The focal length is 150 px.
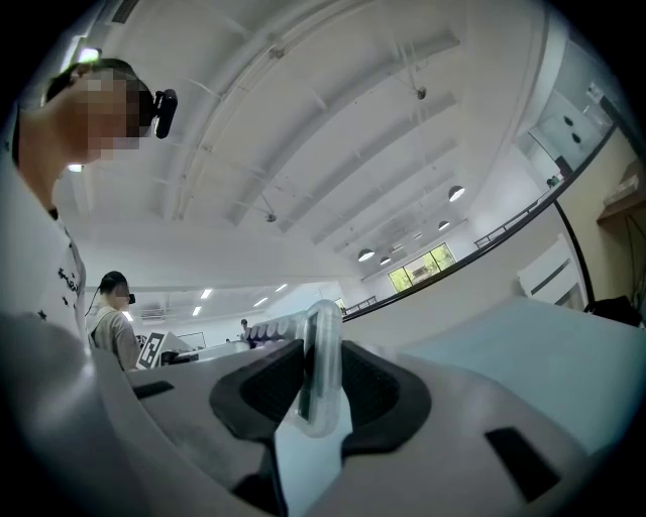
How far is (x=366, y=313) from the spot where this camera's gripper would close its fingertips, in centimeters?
78.1

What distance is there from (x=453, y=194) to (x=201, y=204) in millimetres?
5469

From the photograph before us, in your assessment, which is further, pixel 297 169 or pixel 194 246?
pixel 297 169

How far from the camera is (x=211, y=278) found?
2248mm

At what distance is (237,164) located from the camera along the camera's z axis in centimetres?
195.7

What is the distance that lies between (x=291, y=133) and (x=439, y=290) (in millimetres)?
2733

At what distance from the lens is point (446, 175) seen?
3932 millimetres

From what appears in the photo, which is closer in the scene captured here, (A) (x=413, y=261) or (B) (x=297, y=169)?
(B) (x=297, y=169)

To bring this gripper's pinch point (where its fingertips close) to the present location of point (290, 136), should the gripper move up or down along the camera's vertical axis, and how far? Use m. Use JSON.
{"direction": "up", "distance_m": 2.068}

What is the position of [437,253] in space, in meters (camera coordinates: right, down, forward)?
(4.896, -0.443, 5.547)

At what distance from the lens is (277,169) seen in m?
2.283

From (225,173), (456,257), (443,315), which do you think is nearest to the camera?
(443,315)

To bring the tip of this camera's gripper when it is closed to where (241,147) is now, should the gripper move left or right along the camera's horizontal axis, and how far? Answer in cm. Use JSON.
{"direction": "left", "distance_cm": 118.3}

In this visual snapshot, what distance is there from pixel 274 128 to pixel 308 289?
5.442 metres

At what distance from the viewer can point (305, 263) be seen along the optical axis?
445.4 cm

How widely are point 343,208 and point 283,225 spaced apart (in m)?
1.860

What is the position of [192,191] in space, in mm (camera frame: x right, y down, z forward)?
(-1934, -1092, 1740)

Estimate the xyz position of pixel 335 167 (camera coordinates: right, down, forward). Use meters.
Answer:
(0.297, -2.107, 2.965)

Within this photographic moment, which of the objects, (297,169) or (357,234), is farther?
(357,234)

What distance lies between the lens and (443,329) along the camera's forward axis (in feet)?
1.866

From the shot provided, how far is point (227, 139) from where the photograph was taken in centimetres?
156.3

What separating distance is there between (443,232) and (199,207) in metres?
8.114

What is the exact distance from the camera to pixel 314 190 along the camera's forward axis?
336.7cm

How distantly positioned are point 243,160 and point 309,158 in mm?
1187

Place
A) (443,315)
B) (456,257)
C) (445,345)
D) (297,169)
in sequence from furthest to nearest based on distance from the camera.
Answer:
(456,257) → (297,169) → (443,315) → (445,345)

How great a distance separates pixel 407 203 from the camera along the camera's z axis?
15.625 feet

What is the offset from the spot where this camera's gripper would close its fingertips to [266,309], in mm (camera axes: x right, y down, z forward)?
(-2521, 2026, 6544)
